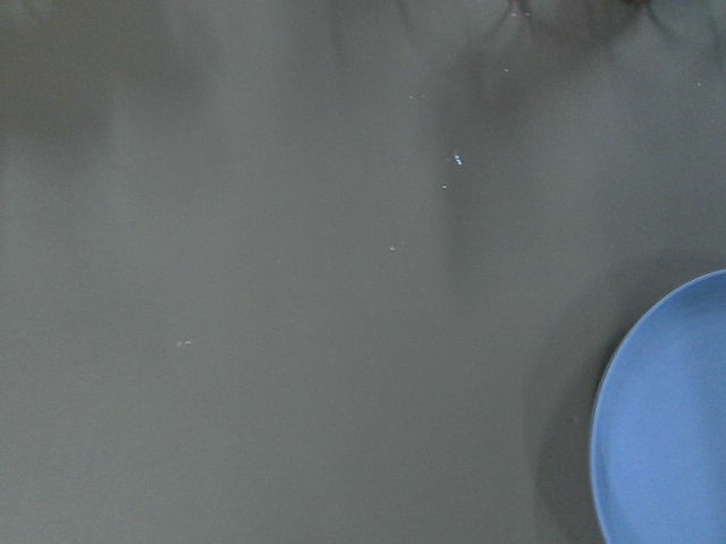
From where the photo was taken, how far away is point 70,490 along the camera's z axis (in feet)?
0.96

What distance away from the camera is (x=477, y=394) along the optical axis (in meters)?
0.32

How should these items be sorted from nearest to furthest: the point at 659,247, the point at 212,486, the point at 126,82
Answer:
the point at 212,486, the point at 126,82, the point at 659,247

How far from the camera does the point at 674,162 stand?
1.166 feet

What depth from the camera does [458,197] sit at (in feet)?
1.10

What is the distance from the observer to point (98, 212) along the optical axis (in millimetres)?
313

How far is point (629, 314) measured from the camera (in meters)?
0.34

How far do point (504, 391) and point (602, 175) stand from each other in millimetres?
157

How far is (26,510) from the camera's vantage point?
0.29 metres

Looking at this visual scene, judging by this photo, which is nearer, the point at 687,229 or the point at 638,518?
the point at 638,518

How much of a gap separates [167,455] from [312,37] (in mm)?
271

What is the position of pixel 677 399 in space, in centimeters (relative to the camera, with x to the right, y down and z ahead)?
(19.8, 7.9, 33.2)

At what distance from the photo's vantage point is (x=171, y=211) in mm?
317

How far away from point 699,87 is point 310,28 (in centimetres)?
27.0

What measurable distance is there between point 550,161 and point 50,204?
311 millimetres

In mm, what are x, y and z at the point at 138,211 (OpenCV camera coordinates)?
(-134, -38, 315)

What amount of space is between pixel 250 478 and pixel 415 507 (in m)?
0.10

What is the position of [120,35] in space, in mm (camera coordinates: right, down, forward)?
(-151, -150, 328)

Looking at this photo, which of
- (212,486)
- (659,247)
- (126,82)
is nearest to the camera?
(212,486)

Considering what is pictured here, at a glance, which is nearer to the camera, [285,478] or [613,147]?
[285,478]

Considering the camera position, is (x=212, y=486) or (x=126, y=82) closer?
(x=212, y=486)

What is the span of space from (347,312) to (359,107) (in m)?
0.13

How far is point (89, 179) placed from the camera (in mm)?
315
